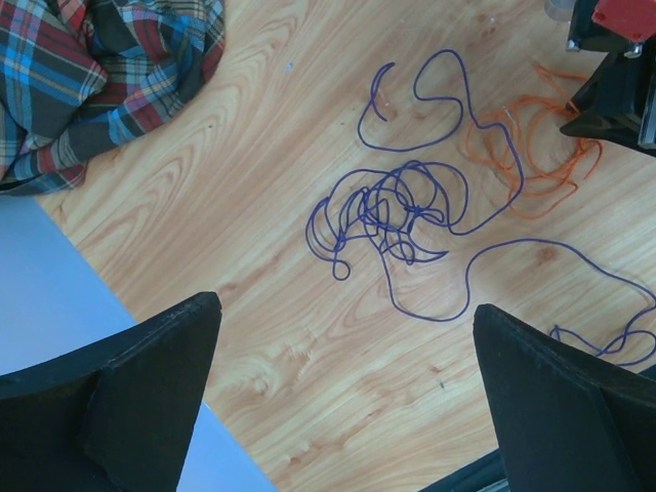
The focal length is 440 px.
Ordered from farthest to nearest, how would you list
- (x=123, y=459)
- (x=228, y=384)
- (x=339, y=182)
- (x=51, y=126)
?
(x=228, y=384) > (x=51, y=126) > (x=339, y=182) > (x=123, y=459)

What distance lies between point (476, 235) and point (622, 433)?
286 millimetres

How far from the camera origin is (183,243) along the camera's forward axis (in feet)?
1.381

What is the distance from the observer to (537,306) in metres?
0.337

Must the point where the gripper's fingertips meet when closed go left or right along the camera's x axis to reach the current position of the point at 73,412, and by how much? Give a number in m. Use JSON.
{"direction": "left", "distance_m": 0.047}

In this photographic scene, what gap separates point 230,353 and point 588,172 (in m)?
0.345

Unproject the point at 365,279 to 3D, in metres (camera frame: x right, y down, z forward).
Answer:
(0.032, 0.028, 0.374)

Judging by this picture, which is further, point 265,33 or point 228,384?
point 228,384

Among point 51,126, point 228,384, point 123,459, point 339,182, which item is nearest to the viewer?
point 123,459

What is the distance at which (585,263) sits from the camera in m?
0.320

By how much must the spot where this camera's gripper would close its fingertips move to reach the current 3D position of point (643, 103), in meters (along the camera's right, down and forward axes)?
(0.127, -0.080, 0.031)

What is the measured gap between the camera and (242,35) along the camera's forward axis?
0.362 metres

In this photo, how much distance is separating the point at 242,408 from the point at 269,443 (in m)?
0.044

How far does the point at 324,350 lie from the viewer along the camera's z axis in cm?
40.1

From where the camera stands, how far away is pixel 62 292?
18.11 inches

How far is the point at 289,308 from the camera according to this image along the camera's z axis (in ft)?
1.318

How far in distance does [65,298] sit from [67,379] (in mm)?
444

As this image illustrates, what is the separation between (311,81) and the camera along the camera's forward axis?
0.353 meters

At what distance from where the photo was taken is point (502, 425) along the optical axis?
0.114 m

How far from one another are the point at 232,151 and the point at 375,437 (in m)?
0.288

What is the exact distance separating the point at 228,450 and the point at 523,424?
0.423 m

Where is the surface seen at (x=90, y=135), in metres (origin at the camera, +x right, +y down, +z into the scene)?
(-0.204, -0.095, 0.389)

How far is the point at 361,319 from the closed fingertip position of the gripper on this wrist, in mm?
240

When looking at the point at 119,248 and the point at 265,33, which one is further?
the point at 119,248

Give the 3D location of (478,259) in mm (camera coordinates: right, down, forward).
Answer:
(118, 11, 343)

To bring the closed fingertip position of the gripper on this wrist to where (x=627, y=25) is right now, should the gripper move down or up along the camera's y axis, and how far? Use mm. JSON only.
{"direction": "up", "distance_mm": 90}
